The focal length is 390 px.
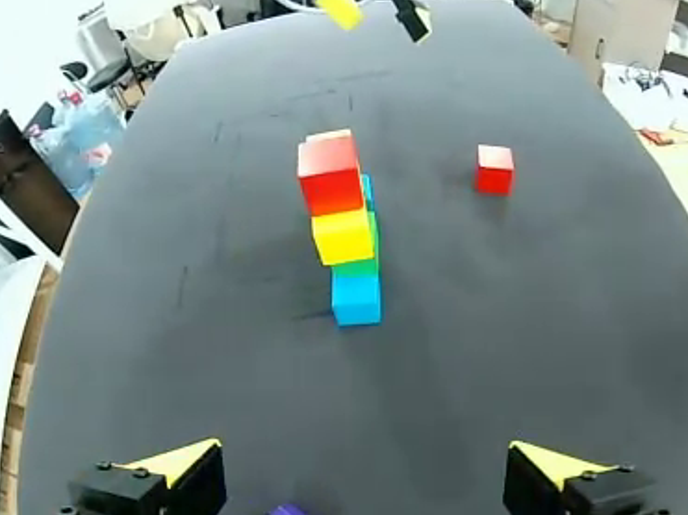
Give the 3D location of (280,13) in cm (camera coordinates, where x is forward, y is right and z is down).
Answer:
(198.8, -38.6, -146.7)

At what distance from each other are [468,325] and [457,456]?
9.2cm

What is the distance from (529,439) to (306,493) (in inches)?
5.76

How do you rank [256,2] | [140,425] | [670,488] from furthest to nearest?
[256,2] > [140,425] > [670,488]

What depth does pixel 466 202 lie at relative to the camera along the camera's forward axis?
32.6 cm

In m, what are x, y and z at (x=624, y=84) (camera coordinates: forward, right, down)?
(1.410, 1.332, -0.903)

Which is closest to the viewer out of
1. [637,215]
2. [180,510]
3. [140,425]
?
[180,510]

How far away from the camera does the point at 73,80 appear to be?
65.12 inches

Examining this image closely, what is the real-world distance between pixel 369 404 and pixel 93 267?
320 mm

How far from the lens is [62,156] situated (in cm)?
158.5

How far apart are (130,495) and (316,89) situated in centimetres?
48.8

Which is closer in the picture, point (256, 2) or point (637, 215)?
point (637, 215)

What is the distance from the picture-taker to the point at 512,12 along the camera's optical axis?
23.28 inches

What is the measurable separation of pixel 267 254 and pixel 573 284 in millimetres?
249

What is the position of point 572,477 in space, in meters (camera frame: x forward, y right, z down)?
(0.066, 0.051, 0.048)

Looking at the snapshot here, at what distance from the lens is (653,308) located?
24.1cm

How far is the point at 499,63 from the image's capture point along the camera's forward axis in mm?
466

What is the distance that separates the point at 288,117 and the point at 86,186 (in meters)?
1.911

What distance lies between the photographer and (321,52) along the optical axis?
0.539 metres

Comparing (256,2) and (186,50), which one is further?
(256,2)

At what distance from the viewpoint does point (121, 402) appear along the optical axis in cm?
26.3

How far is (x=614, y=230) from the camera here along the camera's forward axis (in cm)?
28.9
